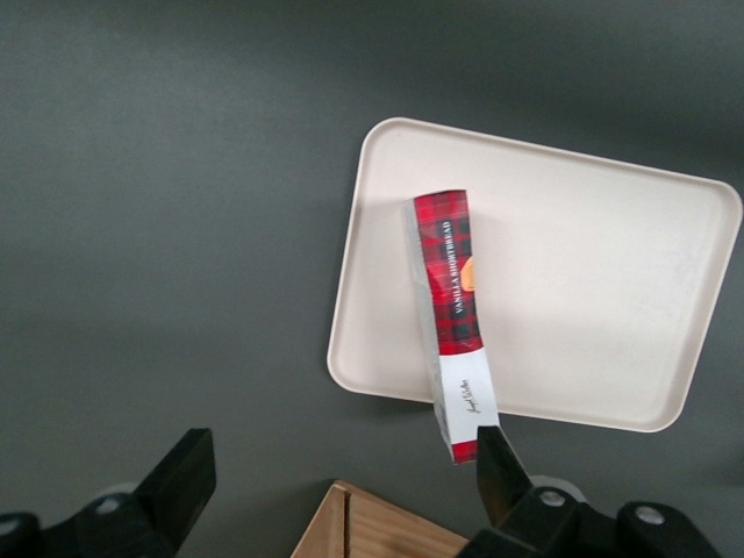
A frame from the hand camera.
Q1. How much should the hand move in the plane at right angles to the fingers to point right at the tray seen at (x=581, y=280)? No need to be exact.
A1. 9 inches to the right; 0 inches up

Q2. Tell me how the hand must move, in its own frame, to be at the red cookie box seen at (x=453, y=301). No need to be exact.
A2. 3 inches to the right; 1 inch up; 7 inches forward

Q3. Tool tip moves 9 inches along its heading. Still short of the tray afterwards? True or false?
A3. True

